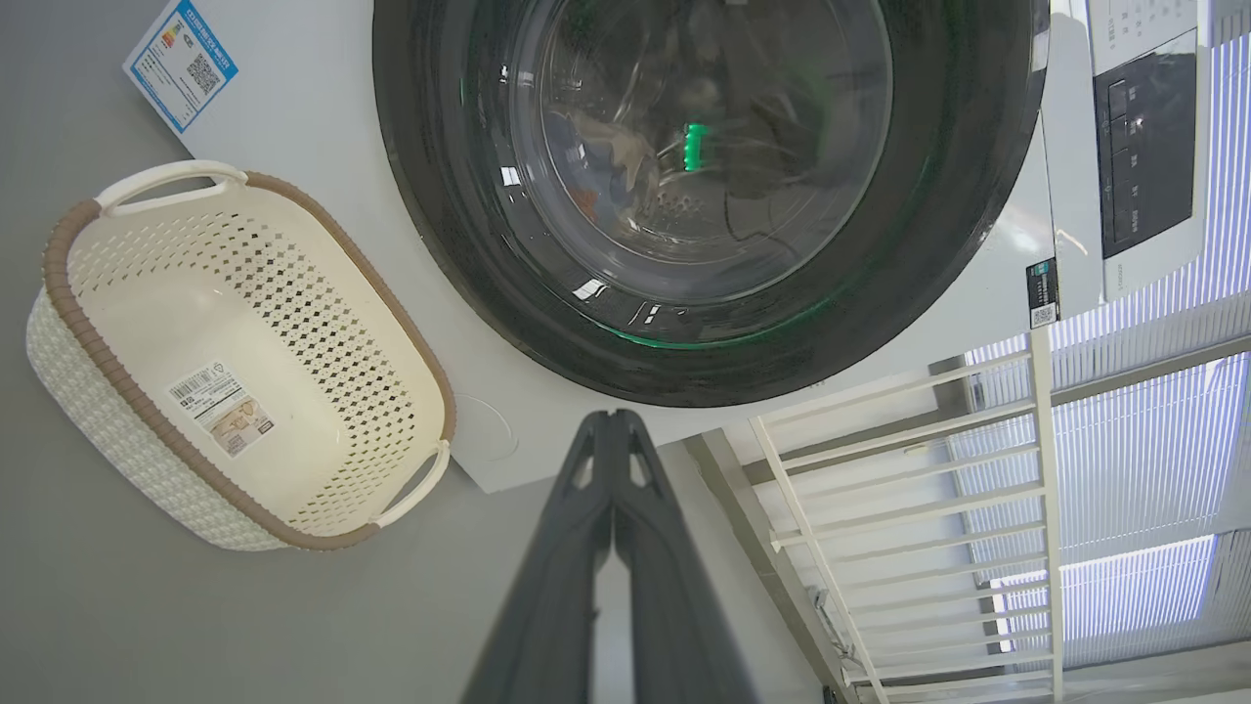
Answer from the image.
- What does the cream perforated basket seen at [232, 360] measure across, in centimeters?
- Roughly 27.6 centimeters.
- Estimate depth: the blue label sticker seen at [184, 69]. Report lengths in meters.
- Roughly 0.393 meters.
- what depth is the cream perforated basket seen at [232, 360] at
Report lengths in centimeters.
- Roughly 43.0 centimeters.
